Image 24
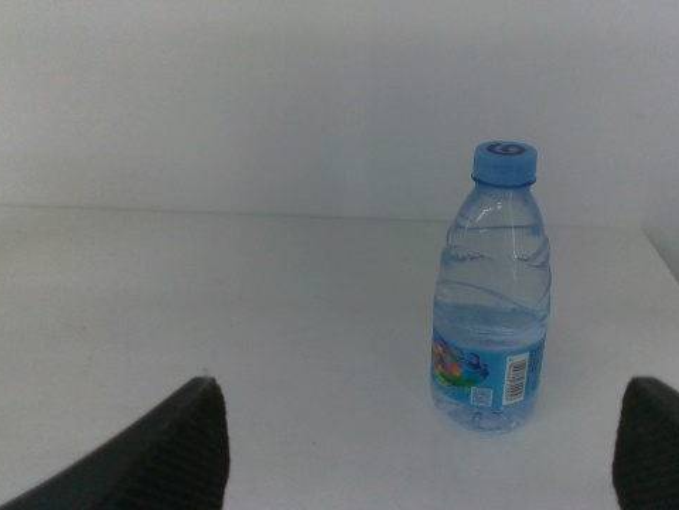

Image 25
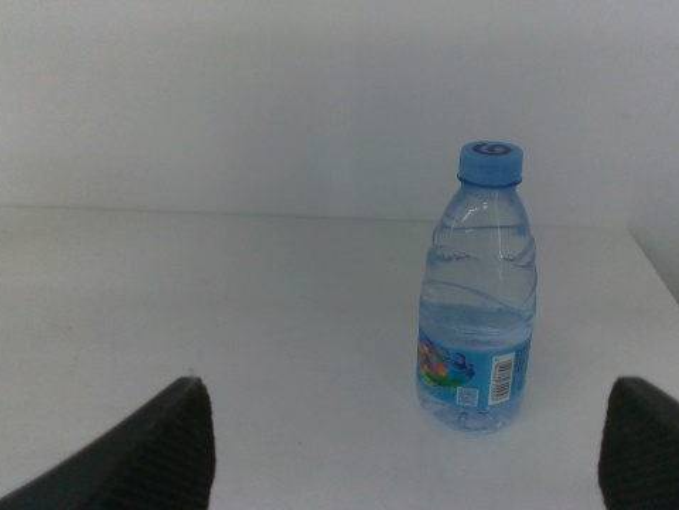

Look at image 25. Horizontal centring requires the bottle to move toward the left.
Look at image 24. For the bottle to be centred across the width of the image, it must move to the left.
